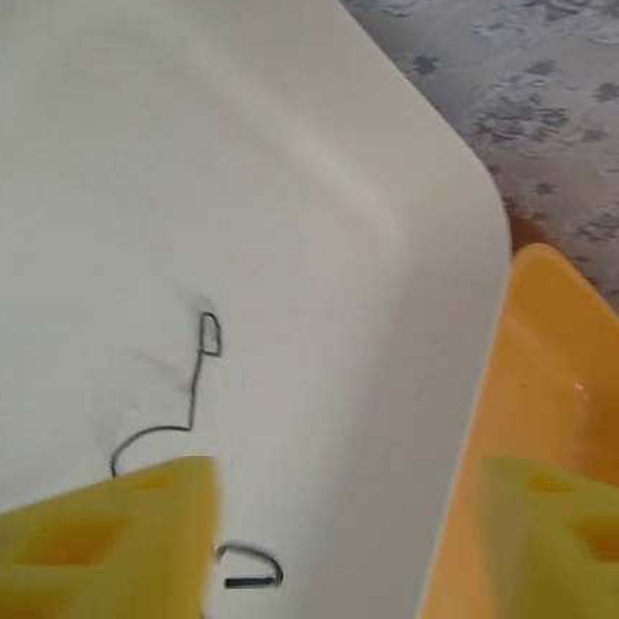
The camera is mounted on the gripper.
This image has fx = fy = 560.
Of the white tray located at (140, 129) and the shallow orange plastic tray located at (576, 400), the fingers are closer to the white tray.
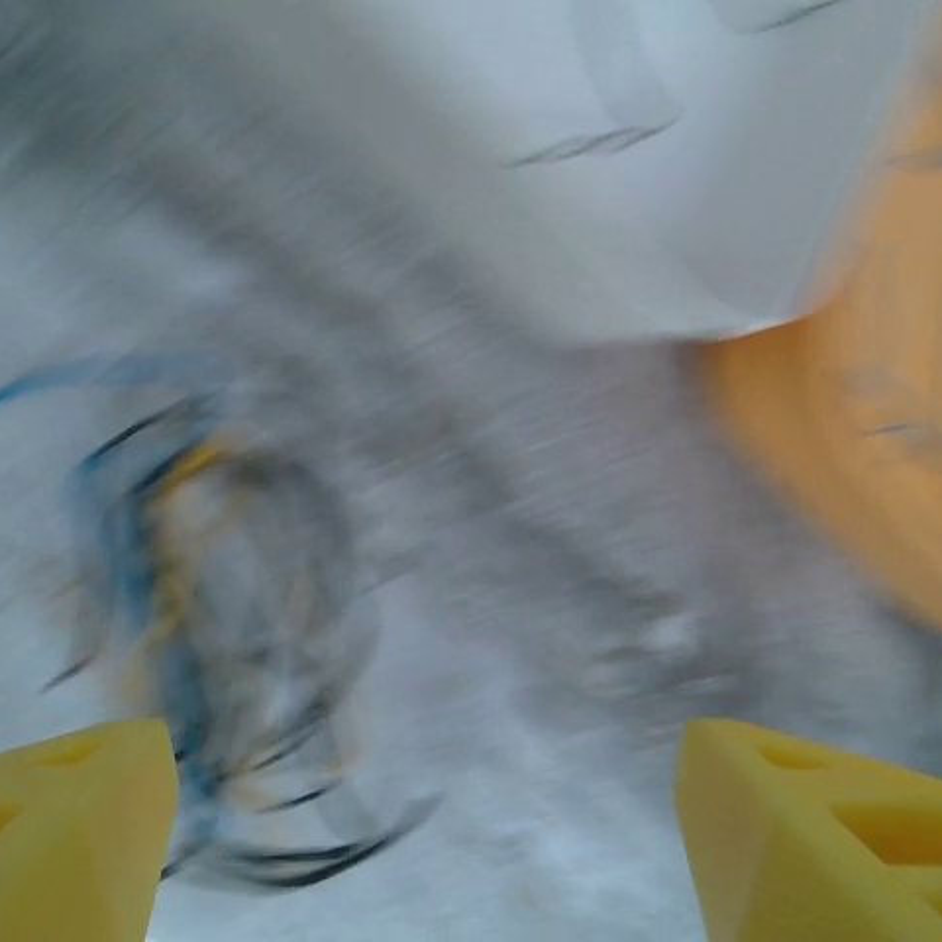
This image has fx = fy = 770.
Of the shallow orange plastic tray located at (886, 407) and the white tray located at (699, 230), the fingers are closer to the white tray.
